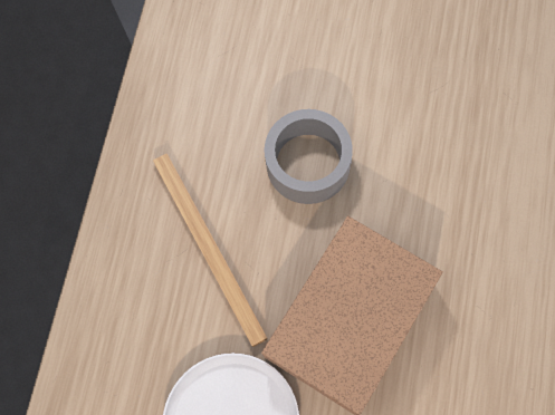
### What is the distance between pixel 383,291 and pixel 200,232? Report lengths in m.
0.22

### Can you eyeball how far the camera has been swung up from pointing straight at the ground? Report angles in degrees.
17

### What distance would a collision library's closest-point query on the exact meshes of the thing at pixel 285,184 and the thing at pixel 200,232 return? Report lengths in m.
0.09

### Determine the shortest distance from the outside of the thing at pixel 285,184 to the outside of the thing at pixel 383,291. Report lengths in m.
0.04

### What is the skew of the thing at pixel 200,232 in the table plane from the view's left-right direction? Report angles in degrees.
61

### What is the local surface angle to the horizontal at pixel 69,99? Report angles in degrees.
90

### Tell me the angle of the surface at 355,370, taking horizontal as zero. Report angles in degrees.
0

